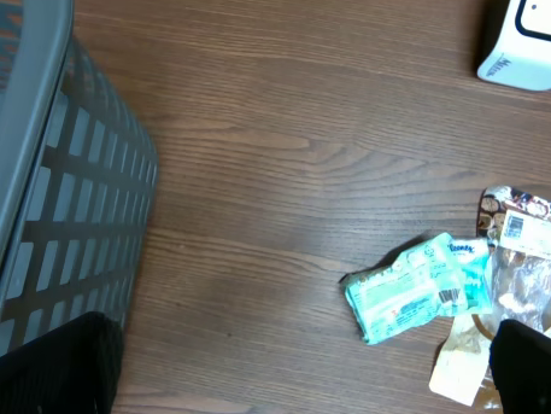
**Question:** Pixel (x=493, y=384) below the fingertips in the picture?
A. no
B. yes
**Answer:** B. yes

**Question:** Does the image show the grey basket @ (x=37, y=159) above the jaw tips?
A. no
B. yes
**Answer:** B. yes

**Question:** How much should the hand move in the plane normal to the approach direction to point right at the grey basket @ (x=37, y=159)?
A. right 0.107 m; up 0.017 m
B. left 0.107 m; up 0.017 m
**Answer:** B. left 0.107 m; up 0.017 m

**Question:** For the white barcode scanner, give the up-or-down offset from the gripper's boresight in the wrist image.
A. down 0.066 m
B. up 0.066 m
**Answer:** B. up 0.066 m

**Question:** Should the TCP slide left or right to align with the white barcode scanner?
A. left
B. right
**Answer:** B. right

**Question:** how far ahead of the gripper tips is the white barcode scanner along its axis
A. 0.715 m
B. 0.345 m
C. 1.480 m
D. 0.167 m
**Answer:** B. 0.345 m

